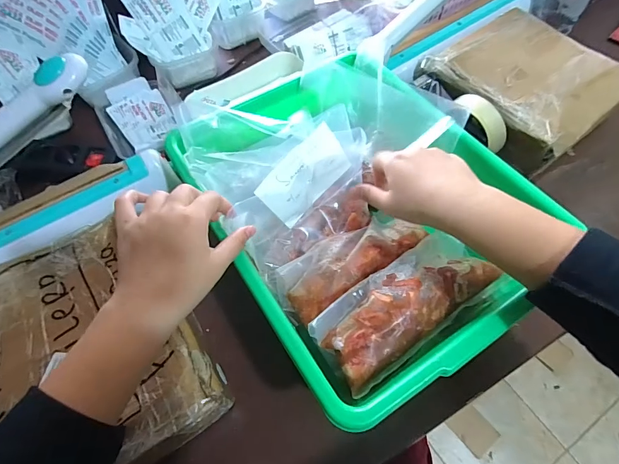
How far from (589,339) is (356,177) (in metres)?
0.278

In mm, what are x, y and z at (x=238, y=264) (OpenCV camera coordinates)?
(-68, 32, 345)

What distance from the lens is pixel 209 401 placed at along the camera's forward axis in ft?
1.060

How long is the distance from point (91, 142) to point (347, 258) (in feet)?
1.440

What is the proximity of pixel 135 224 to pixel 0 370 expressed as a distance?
20.0cm

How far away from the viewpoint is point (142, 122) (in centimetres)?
58.8

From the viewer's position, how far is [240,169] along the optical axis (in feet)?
1.399

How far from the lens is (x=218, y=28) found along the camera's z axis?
66.7 cm

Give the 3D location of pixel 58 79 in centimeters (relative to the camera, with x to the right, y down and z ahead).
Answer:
(-23.3, -14.1, 33.4)

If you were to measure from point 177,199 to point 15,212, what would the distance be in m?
0.256

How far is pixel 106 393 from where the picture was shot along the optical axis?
0.789ft

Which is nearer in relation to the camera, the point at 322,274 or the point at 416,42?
the point at 322,274

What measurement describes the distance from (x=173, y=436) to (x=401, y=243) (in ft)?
0.979

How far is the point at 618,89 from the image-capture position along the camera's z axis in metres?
0.529

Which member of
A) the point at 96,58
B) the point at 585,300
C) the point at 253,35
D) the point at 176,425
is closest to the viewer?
the point at 585,300

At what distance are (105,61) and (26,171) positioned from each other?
22.3 centimetres

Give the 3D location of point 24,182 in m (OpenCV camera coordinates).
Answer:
(-0.401, -0.069, 0.503)

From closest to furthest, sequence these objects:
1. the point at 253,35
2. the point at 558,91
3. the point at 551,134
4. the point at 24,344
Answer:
the point at 24,344 → the point at 551,134 → the point at 558,91 → the point at 253,35

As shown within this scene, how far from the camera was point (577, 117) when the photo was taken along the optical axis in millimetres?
498

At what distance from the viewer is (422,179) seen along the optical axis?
322 mm

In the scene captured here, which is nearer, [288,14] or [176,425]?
[176,425]

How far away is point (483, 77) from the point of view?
53.9 centimetres

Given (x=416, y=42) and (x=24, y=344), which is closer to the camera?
(x=24, y=344)
